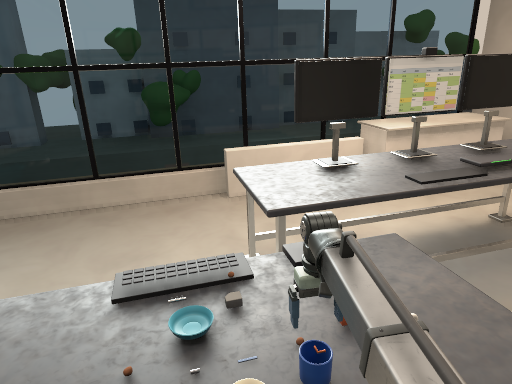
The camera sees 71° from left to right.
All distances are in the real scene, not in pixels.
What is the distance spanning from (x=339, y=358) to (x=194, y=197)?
11.128 ft

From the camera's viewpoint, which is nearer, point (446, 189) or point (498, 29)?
point (446, 189)

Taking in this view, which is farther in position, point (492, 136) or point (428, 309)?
point (492, 136)

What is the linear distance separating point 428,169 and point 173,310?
1958 mm

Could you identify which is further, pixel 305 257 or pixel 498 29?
pixel 498 29

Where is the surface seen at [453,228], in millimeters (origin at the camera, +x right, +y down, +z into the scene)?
(1759, 325, 3169)

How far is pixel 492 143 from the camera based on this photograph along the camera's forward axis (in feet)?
9.304

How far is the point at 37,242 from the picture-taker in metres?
3.166

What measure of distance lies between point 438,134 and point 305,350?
3.982 meters

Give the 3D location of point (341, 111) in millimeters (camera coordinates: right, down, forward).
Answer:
(562, -529, 2337)

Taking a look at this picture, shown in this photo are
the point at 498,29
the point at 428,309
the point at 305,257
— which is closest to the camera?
the point at 305,257

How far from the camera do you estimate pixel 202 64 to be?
3799 millimetres

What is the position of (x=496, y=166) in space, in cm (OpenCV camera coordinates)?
(160.3, -17.0, 237.1)

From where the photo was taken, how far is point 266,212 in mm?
1798

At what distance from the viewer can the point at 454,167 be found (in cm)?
238.0

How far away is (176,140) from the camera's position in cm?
398.0

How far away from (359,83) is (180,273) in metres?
1.757

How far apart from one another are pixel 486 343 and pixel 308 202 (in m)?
1.060

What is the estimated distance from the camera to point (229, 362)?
0.879 metres

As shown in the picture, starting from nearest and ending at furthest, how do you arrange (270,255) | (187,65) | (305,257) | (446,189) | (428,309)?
(305,257) < (428,309) < (270,255) < (446,189) < (187,65)

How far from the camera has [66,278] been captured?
2603 millimetres

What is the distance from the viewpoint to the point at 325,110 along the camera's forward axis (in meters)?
2.305

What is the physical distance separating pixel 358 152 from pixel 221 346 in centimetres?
376.8
